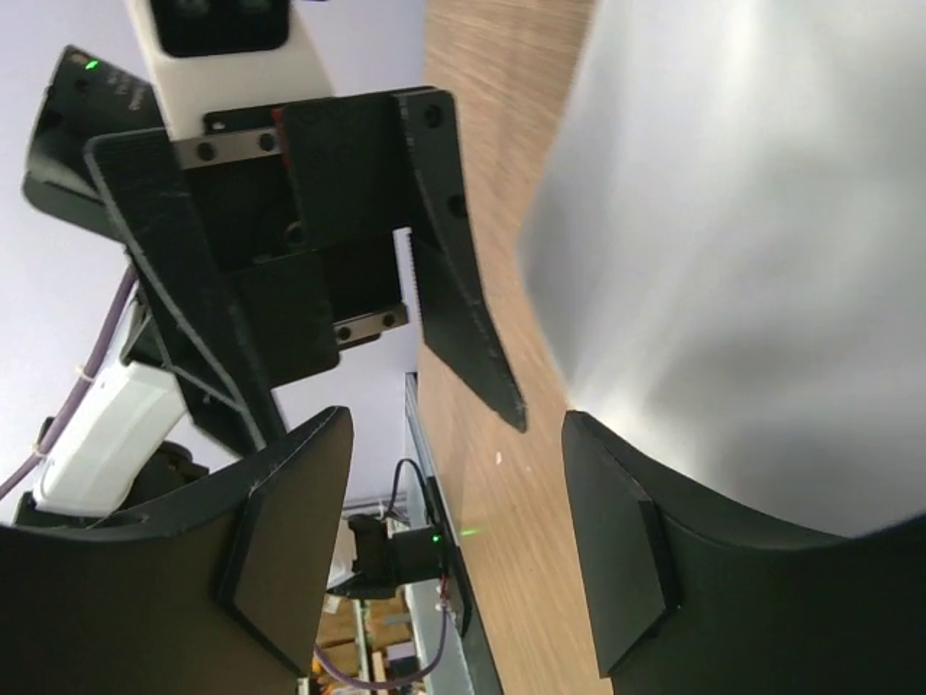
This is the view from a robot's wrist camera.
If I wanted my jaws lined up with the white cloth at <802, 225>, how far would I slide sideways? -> 8.5 centimeters to the right
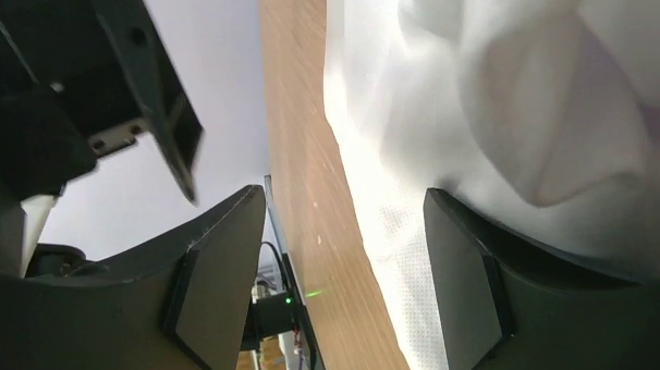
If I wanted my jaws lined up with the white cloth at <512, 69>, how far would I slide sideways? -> 3.7 centimeters to the right
